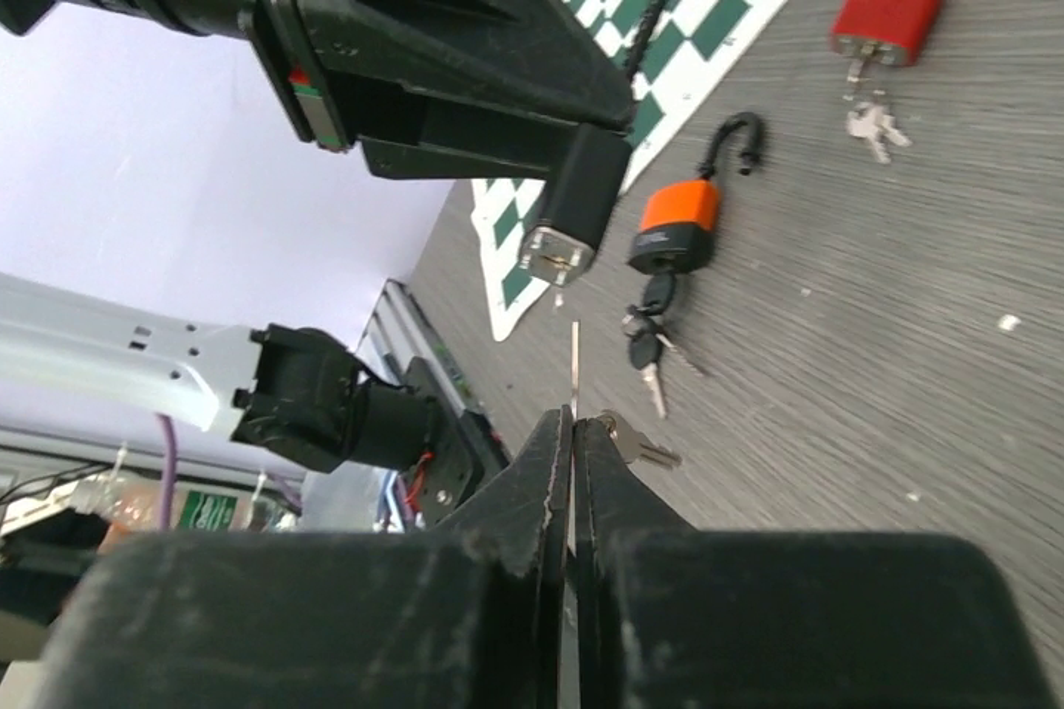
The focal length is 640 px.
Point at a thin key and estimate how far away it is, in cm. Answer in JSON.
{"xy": [645, 347], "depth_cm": 33.3}
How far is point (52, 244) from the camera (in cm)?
61.7
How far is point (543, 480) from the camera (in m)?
0.10
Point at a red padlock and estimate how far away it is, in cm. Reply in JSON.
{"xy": [888, 40], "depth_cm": 24.9}
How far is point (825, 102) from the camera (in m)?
0.29
